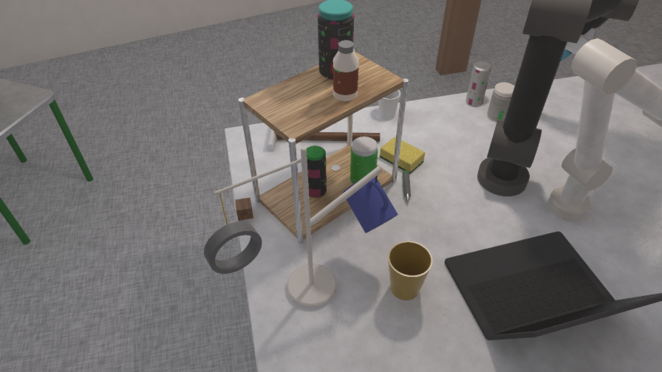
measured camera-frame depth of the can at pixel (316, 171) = 46.2 inches
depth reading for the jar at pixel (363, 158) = 46.9 inches
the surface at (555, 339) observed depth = 38.6 inches
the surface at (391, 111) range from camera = 57.7 inches
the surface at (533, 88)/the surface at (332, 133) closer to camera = the surface at (533, 88)
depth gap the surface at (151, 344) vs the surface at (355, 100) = 24.1 inches
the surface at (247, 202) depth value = 47.3 inches
